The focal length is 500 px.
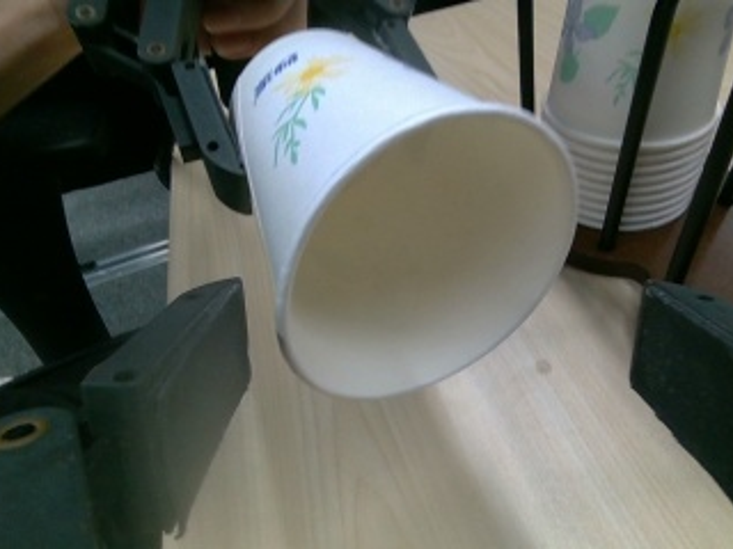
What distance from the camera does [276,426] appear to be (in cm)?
19.4

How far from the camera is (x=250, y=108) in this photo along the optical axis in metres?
0.122

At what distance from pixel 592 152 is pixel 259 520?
0.187m

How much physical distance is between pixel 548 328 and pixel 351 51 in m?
0.141

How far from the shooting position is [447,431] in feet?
0.590

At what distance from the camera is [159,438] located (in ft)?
0.212

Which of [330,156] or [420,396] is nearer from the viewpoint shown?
[330,156]

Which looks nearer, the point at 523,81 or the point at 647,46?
the point at 647,46

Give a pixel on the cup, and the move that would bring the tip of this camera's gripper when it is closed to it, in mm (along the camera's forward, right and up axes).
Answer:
[369,161], offset (-40, -15, 23)

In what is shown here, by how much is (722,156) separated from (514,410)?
107mm

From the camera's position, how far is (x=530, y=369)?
0.191 m

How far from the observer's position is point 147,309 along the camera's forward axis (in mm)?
1171

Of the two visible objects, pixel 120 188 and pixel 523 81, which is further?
pixel 120 188

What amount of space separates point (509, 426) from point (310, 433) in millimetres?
74

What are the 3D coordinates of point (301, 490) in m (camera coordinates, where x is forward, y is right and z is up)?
(0.174, -0.022, -0.075)

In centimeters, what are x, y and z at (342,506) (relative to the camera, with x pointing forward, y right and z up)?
(16.8, -0.8, -7.8)

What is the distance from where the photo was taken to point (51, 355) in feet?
1.553

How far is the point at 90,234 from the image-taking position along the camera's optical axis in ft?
4.676
